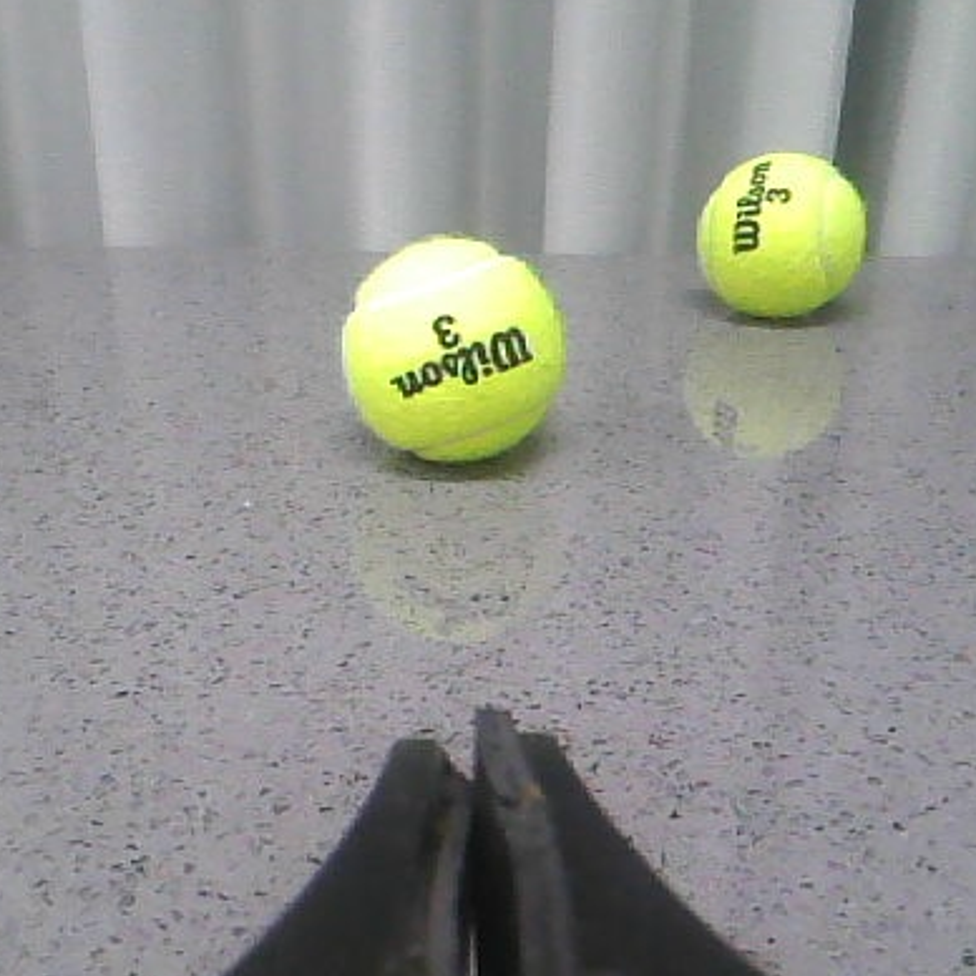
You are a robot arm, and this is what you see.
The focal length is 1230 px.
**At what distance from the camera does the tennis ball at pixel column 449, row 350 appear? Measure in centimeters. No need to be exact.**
From the viewpoint of this photo, the tennis ball at pixel column 449, row 350 is 35 cm away.

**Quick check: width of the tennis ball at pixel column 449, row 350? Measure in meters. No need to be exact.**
The width across the tennis ball at pixel column 449, row 350 works out to 0.07 m.

